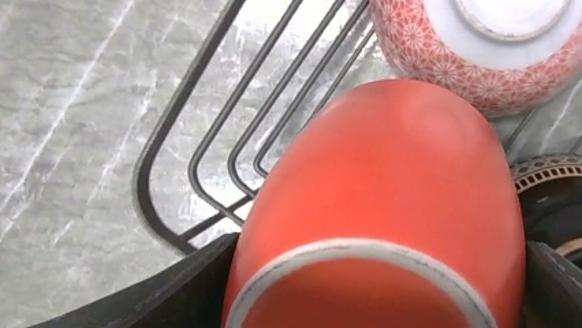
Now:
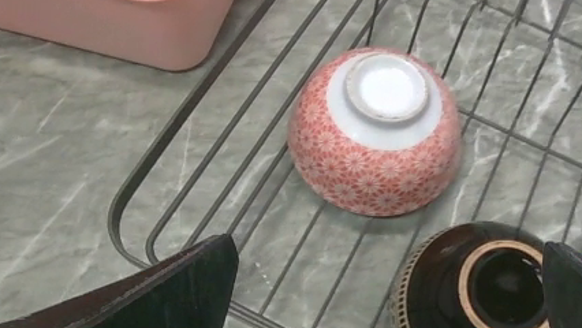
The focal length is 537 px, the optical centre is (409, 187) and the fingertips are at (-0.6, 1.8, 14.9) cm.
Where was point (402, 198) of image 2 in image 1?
[500, 110]
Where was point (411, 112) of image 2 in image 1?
[534, 30]
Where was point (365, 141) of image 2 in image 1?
[463, 52]
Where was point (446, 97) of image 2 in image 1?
out of view
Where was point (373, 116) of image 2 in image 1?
[480, 27]
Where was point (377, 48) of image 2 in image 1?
out of view
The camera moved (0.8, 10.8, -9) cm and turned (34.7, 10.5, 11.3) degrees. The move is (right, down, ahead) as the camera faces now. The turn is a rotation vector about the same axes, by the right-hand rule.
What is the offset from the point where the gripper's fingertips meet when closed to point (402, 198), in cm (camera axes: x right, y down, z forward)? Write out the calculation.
Same point in image 1: (500, 110)
Lens distortion: small
Corrected for the turn = (500, 110) rotated by (-34.7, -10.5, -11.3) degrees = (419, 444)
Shift in y = 444 − 198 = 246 px
Pixels from centre = 444 − 187 = 257 px
Depth = (focal length × move down − pixels from centre × move ahead) ÷ shift = (537 × 10.8 − 257 × (-9)) ÷ 246 = (5799.6 − (-2313)) ÷ 246 = 8112.6 ÷ 246 = 33.0 cm
Right of the camera = (x − centre x) × depth ÷ focal length = (402 − 409) × 33.0 ÷ 537 = -0.4 cm
Down from the camera = (y − centre y) × depth ÷ focal length = (198 − 187) × 33.0 ÷ 537 = 0.7 cm
From the fingertips = (right, down, depth) − fingertips = (-0.4, 0.7, 33.0) − (-0.6, 1.8, 14.9) = (0.2, -1.1, 18.1) cm
Between the fingers? no
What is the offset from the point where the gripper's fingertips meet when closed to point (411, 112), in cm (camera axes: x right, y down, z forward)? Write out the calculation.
Same point in image 1: (534, 30)
Lens distortion: small
Corrected for the turn = (534, 30) rotated by (-34.7, -10.5, -11.3) degrees = (432, 353)
Shift in y = 353 − 112 = 241 px
Pixels from centre = 353 − 187 = 166 px
Depth = (focal length × move down − pixels from centre × move ahead) ÷ shift = (537 × 10.8 − 166 × (-9)) ÷ 241 = (5799.6 − (-1494)) ÷ 241 = 7293.6 ÷ 241 = 30.3 cm
Right of the camera = (x − centre x) × depth ÷ focal length = (411 − 409) × 30.3 ÷ 537 = 0.1 cm
Down from the camera = (y − centre y) × depth ÷ focal length = (112 − 187) × 30.3 ÷ 537 = -4.2 cm
From the fingertips = (right, down, depth) − fingertips = (0.1, -4.2, 30.3) − (-0.6, 1.8, 14.9) = (0.7, -6.0, 15.4) cm
Between the fingers? no
